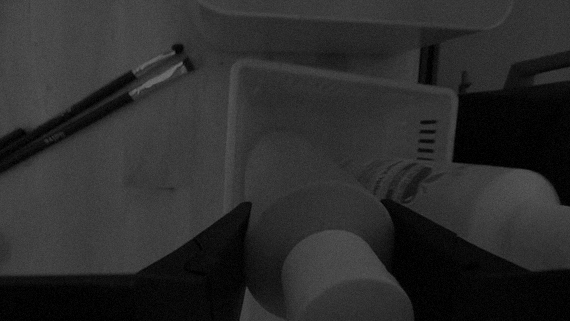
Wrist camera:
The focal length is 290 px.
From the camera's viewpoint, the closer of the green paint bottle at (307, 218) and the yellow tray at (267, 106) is the green paint bottle.
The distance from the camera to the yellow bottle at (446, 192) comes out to 11.6 centimetres.
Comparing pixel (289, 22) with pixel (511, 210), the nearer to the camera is pixel (511, 210).
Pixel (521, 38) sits 129.8 centimetres from the camera.
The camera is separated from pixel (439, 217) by 11.4 centimetres.
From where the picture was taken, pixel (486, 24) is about 17.4 centimetres away.
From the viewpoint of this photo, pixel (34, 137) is 17.5 centimetres away.
